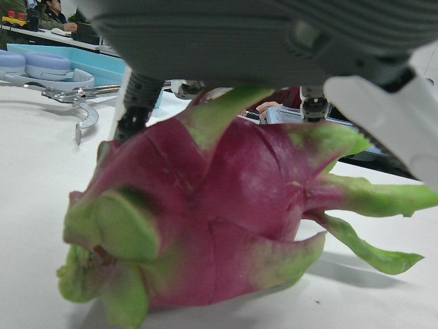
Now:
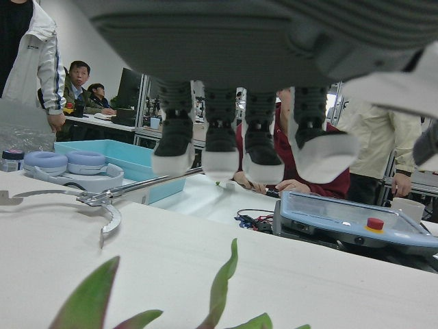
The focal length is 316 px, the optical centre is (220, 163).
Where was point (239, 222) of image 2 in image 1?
hidden
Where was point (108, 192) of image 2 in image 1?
[79, 90]
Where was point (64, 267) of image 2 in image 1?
[35, 160]
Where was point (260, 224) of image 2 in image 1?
hidden
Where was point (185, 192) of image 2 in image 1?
[162, 109]
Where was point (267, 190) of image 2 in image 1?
[247, 112]
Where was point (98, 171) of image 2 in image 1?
[64, 77]
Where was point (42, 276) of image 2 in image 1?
[8, 167]
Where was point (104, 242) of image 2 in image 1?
[81, 140]
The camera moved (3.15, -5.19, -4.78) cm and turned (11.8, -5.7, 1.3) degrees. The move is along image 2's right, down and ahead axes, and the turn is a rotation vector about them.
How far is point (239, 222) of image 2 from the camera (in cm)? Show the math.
In image 1: hidden, so can't triangulate
Estimated depth ~ 80.4 cm
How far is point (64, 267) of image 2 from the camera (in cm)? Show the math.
In image 1: (35, 160)
Lens distortion: small
Without the rotation = (35, 160) rotated by (-11.8, 5.7, -1.3) degrees = (73, 228)
Disparity in y = 228 - 267 = -39 px
Pixels from centre = 228 - 163 = 65 px
Depth = (focal length * move down - pixels from centre * move ahead) / disparity = (316 * (-5.19) - 65 * (-4.78)) / (-39) = (-1640.04 - (-310.7)) / (-39) = -1329.34 / (-39) = 34.1 cm
